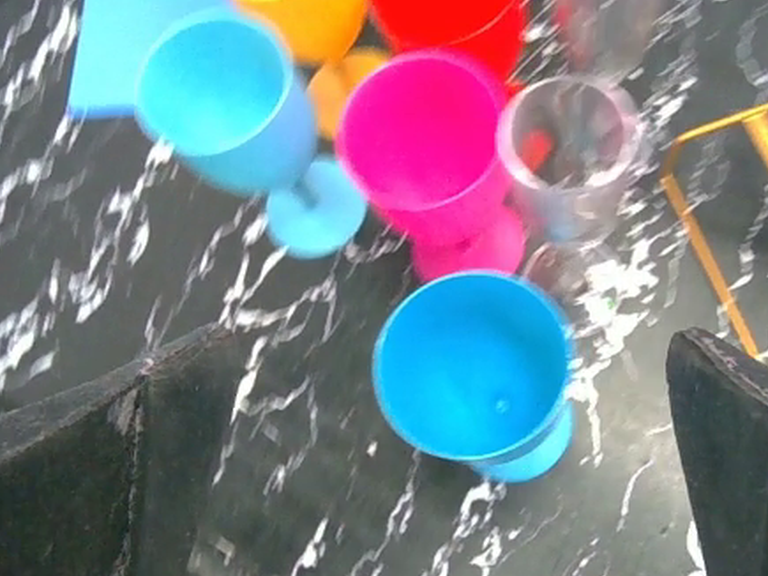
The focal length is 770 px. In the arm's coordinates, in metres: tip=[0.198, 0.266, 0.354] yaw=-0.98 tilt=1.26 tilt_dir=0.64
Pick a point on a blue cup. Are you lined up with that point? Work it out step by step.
Blue cup: at (225, 99)
Spot straight below the gripper: (556, 490)
Error right in the picture ≈ -0.178 m
Error up in the picture ≈ 0.214 m
Picture right, in the arm's axes = (cos(yaw), sin(yaw)) = (cos(-0.98), sin(-0.98)) = (0.557, -0.830)
Picture up, in the arm's axes = (-sin(yaw), cos(yaw)) = (0.830, 0.557)
Move = error right × picture right + error up × picture up = -0.178 × (0.557, -0.830) + 0.214 × (0.830, 0.557) = (0.078, 0.267) m
Target = tip + move = (0.198, 0.266) + (0.078, 0.267) = (0.276, 0.533) m
Distance to move = √(0.078² + 0.267²) = 0.278 m
Lined up (within 0.02 m)? 0.278 ≥ 0.02, so no
